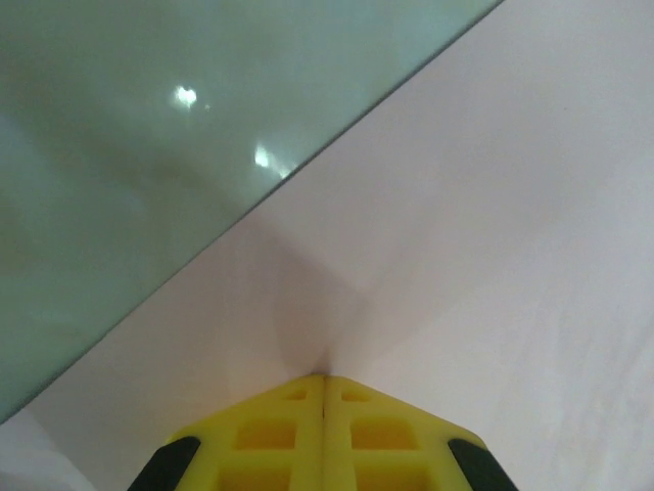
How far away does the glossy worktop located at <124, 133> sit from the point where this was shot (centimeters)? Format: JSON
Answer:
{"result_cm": 5.0}
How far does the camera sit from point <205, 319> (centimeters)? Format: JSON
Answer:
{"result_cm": 7.0}
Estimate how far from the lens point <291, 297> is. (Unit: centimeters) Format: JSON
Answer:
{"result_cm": 7.6}
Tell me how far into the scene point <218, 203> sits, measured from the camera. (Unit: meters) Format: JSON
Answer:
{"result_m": 0.060}
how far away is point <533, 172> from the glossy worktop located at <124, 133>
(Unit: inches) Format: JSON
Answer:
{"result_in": 3.1}
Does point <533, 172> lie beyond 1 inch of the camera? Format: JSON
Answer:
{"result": true}
